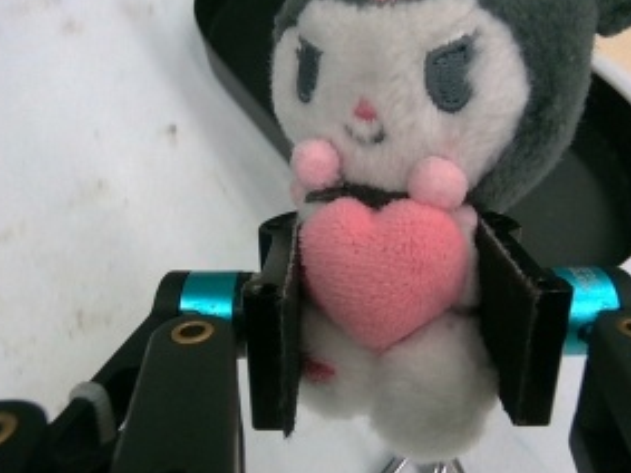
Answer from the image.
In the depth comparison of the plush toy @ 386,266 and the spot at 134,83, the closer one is the plush toy @ 386,266.
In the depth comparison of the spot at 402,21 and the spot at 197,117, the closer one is the spot at 402,21.
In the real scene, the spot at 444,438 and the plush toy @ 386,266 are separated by 3.3 cm, point to point.
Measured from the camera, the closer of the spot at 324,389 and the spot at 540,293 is the spot at 540,293.
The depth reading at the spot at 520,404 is 7.8 cm.
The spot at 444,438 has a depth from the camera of 8.6 cm.
